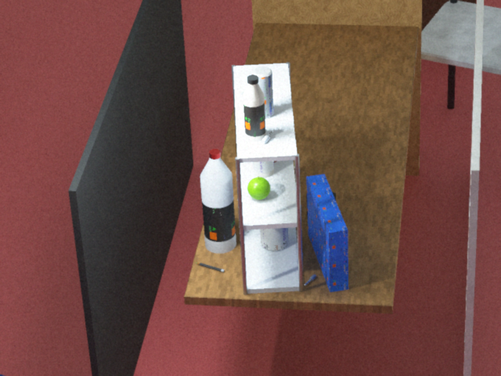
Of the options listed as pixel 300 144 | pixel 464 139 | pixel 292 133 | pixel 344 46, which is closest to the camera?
pixel 292 133

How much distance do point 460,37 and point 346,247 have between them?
5.732ft

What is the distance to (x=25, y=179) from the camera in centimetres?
609.5

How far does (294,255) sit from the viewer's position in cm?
457.2

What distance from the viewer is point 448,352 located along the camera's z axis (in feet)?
16.981

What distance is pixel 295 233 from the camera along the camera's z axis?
15.292 ft

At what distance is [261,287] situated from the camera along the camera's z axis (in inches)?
175.52

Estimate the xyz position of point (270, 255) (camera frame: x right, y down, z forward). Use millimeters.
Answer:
(55, 188, 4577)

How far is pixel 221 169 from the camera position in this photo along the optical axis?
14.733 ft

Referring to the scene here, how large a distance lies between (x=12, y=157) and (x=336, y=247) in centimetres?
218.2

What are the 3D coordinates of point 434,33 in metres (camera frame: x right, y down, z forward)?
(0.664, -0.556, 5.934)

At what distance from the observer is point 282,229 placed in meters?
4.558

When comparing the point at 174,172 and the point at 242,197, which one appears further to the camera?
the point at 174,172

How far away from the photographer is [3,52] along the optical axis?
22.660 feet

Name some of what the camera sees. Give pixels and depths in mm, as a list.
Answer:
- bottle (254, 110): 4226 mm

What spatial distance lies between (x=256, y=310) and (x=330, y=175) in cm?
68.0

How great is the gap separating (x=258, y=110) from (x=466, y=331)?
2.692ft

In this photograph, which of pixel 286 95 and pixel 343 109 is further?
pixel 343 109
